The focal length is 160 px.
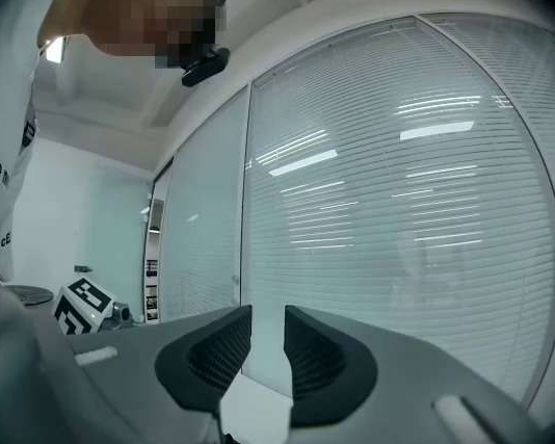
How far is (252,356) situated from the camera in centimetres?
50.9

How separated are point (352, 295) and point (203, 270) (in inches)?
28.94

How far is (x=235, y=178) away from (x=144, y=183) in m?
2.182

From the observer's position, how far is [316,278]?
452 mm

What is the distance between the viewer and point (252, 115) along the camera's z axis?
0.805m

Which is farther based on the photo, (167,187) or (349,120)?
(167,187)

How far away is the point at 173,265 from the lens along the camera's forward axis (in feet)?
3.396

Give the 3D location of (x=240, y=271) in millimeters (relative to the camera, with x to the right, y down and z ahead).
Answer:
(-153, 207, 621)

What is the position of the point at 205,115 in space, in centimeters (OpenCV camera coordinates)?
(-65.1, -98.4, 122.4)

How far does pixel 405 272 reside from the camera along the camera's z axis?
322 millimetres

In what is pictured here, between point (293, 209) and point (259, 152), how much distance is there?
35.3 cm

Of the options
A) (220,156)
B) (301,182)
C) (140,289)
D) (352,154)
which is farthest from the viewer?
(140,289)

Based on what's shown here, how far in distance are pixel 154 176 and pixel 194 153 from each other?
1.435 metres

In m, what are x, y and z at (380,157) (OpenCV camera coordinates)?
(0.307, -0.195, 0.407)

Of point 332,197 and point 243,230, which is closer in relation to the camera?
point 332,197

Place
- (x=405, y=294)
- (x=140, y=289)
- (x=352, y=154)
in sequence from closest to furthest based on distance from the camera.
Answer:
1. (x=405, y=294)
2. (x=352, y=154)
3. (x=140, y=289)

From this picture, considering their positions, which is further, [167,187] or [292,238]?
[167,187]

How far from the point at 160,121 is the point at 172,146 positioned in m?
1.100

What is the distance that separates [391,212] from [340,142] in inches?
11.19

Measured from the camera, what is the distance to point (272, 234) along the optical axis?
22.53 inches

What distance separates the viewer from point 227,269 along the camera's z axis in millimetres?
669

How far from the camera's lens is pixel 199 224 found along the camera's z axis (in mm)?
886

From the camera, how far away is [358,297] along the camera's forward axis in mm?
374
